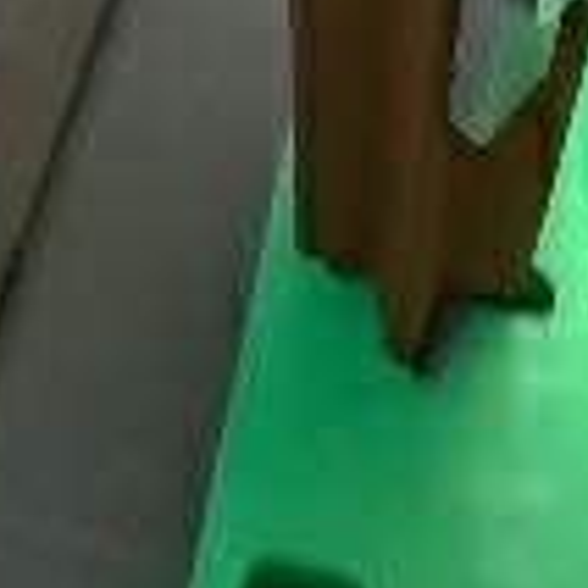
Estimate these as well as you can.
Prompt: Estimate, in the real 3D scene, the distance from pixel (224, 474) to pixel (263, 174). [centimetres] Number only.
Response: 10.9

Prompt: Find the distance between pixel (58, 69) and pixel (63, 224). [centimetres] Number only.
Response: 4.1

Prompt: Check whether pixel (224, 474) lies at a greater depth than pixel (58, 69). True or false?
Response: false

